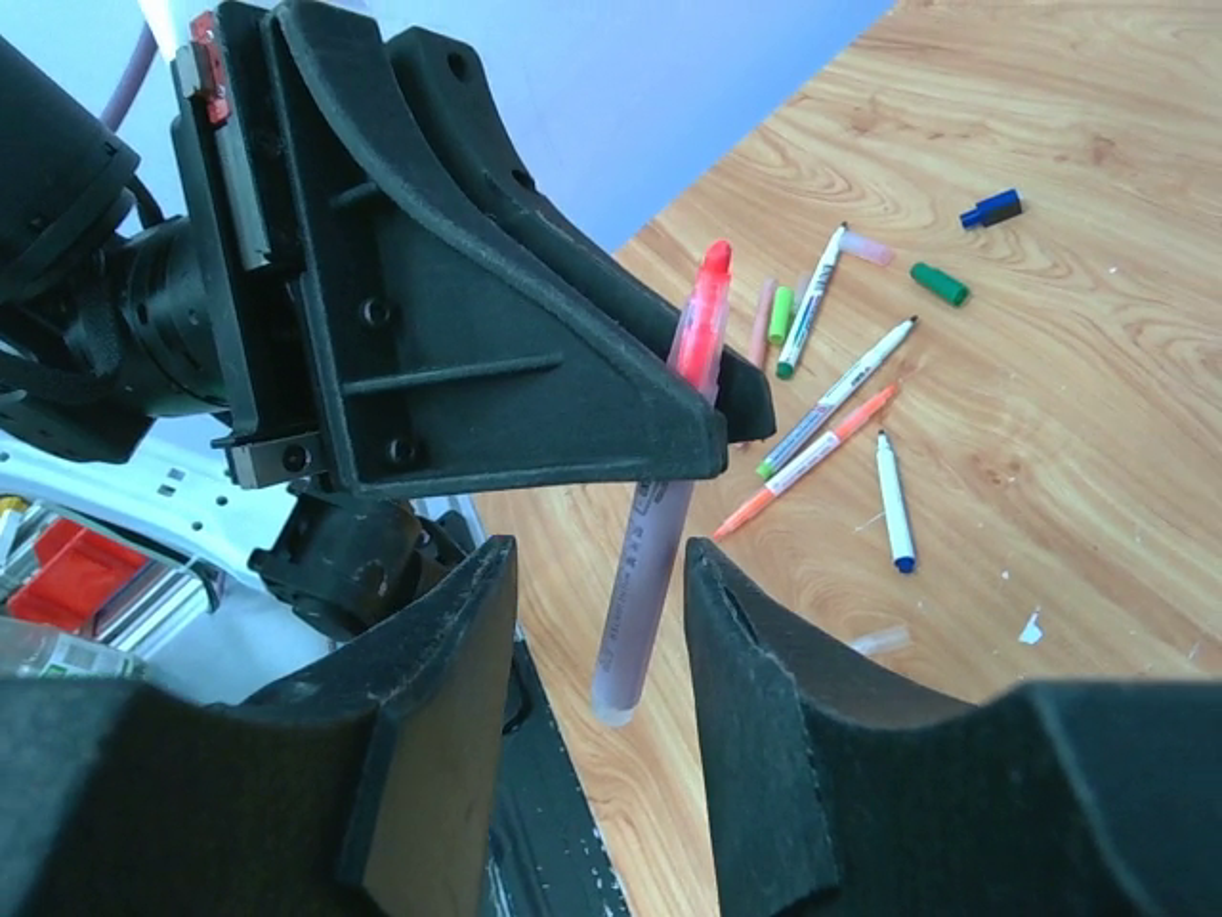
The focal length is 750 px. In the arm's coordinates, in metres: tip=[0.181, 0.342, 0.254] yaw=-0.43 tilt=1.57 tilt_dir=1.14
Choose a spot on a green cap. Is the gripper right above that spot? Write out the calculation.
Green cap: pixel (930, 277)
Where the gripper would land: (892, 825)
Error right in the image ≈ 0.097 m
Error up in the image ≈ 0.289 m
Image right, in the arm's axes = (cos(yaw), sin(yaw)) = (cos(-0.43), sin(-0.43)) = (0.909, -0.417)
Image up, in the arm's axes = (-sin(yaw), cos(yaw)) = (0.417, 0.909)
Move = error right * image right + error up * image up = 0.097 * (0.909, -0.417) + 0.289 * (0.417, 0.909) = (0.209, 0.222) m
Goal = tip + move = (0.181, 0.342) + (0.209, 0.222) = (0.390, 0.564) m
Distance to move = sqrt(0.209^2 + 0.222^2) = 0.305 m
Lined up (within 0.02 m)? 0.305 >= 0.02, so no
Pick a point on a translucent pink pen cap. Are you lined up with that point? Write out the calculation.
Translucent pink pen cap: pixel (860, 247)
Where the gripper would land: (892, 825)
Error right in the image ≈ 0.066 m, ignoring height (the point only appears left of the landing spot because of the viewpoint)
Error up in the image ≈ 0.348 m
Image right, in the arm's axes = (cos(yaw), sin(yaw)) = (cos(-0.43), sin(-0.43)) = (0.909, -0.417)
Image up, in the arm's axes = (-sin(yaw), cos(yaw)) = (0.417, 0.909)
Move = error right * image right + error up * image up = 0.066 * (0.909, -0.417) + 0.348 * (0.417, 0.909) = (0.205, 0.289) m
Goal = tip + move = (0.181, 0.342) + (0.205, 0.289) = (0.386, 0.631) m
Distance to move = sqrt(0.205^2 + 0.289^2) = 0.354 m
Lined up (within 0.02 m)? 0.354 >= 0.02, so no
